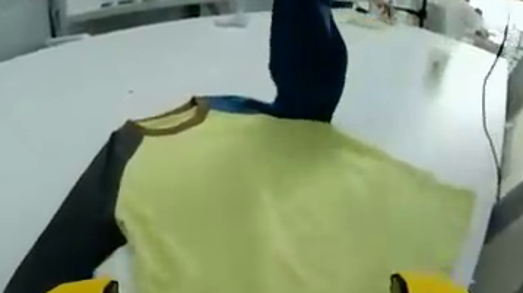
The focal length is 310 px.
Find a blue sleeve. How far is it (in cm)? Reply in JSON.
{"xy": [303, 38], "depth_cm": 36.8}
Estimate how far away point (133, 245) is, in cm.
24.9
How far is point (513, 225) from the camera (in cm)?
29.2
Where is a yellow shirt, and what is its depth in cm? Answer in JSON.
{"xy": [285, 241], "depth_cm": 27.4}
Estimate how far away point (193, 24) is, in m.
1.132
